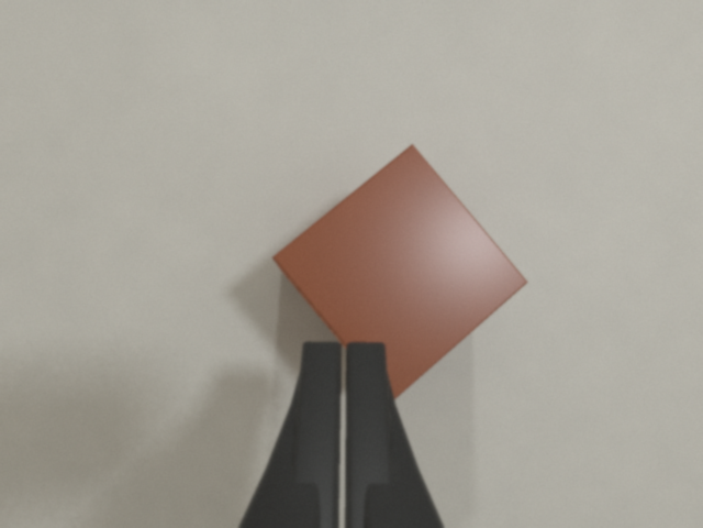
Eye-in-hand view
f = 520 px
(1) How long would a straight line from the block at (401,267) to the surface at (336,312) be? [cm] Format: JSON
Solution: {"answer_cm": 1.7}
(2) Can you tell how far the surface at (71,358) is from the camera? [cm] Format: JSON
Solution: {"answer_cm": 14.1}
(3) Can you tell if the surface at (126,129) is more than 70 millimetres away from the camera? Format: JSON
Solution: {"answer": true}
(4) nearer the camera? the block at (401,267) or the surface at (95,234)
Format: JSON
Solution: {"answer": "block at (401,267)"}
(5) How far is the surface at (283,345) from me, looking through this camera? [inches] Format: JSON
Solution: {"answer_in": 5.8}
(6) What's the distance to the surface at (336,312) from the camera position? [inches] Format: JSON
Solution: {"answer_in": 4.3}
